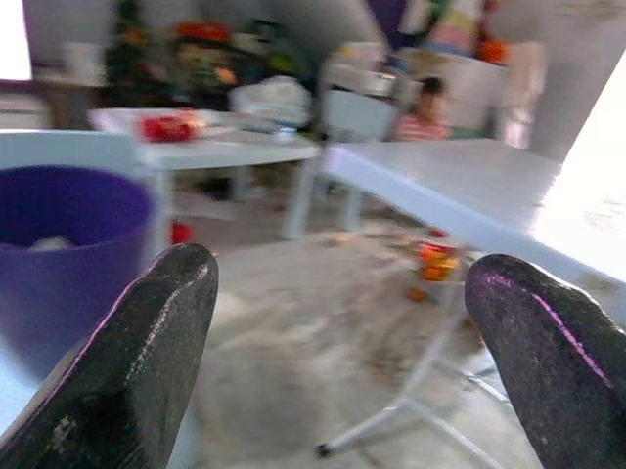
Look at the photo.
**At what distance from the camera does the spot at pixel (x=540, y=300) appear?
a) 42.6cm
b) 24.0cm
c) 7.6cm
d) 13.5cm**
c

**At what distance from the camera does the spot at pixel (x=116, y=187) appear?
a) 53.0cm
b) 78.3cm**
b

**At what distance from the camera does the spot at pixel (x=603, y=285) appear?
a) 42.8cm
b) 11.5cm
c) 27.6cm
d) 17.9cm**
a

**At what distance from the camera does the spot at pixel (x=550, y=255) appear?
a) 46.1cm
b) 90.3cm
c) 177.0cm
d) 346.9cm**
a

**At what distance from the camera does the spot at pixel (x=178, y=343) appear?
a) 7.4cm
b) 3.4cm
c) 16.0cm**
a

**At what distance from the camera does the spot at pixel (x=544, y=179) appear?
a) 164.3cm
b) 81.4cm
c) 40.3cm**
b

